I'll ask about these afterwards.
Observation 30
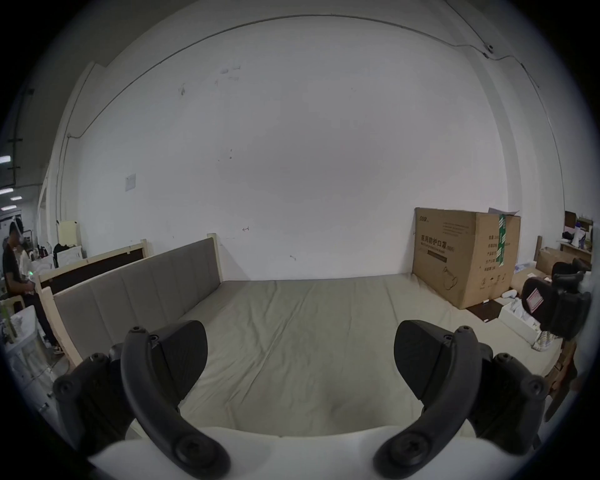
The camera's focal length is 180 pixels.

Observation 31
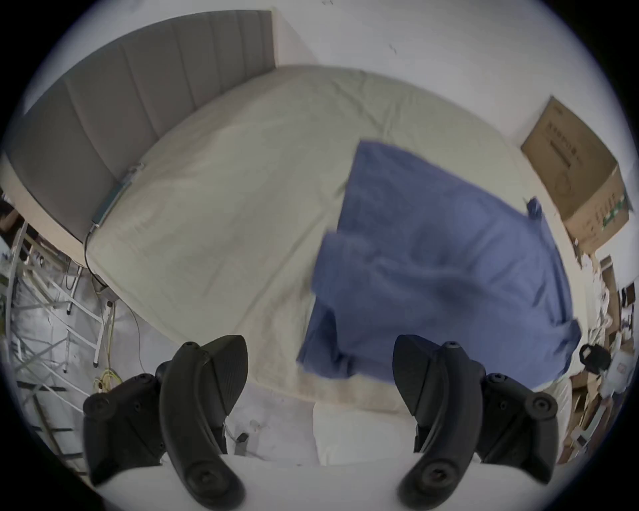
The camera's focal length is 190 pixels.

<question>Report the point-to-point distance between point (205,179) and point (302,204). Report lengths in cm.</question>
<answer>16.2 cm</answer>
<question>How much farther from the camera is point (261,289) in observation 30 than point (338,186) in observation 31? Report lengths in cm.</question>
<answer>88.3 cm</answer>
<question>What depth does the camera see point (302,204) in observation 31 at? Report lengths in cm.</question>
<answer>21.9 cm</answer>
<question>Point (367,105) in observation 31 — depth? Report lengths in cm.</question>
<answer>36.7 cm</answer>
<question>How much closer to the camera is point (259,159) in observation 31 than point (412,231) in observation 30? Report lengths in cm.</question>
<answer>90.7 cm</answer>
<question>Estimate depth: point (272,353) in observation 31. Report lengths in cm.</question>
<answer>14.9 cm</answer>
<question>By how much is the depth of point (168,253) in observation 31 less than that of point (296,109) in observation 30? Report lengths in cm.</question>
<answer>87.5 cm</answer>
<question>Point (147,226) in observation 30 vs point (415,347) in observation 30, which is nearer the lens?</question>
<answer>Point (415,347) in observation 30</answer>
